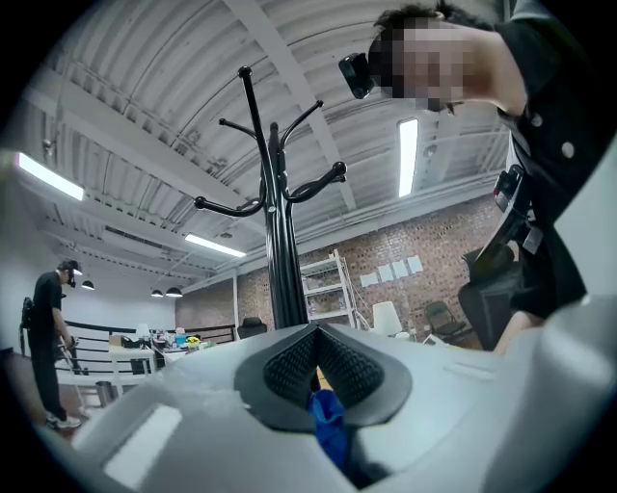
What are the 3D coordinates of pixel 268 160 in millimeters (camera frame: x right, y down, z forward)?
(-79, -158, 218)

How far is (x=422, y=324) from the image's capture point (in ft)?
6.605

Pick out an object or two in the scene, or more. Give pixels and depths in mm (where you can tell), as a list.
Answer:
- pole (284, 279): 189 mm
- cloth (329, 427)

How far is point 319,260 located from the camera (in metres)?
3.085

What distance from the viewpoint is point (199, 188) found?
1.430 meters

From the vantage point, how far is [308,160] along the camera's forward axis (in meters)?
1.778

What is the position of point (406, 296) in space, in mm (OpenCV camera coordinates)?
(1601, 770, 2256)

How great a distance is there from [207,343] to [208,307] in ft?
10.718

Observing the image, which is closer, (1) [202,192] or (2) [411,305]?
(1) [202,192]

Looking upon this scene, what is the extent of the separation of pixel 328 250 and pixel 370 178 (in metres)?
1.622

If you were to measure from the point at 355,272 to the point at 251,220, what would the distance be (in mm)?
2088

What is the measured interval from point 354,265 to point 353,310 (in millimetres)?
904

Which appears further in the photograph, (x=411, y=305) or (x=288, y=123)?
(x=411, y=305)

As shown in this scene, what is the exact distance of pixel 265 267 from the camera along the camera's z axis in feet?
11.766

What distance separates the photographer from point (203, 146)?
1234 millimetres

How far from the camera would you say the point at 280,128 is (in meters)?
1.307

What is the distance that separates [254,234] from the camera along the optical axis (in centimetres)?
301.3

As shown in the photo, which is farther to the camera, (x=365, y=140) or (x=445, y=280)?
(x=445, y=280)
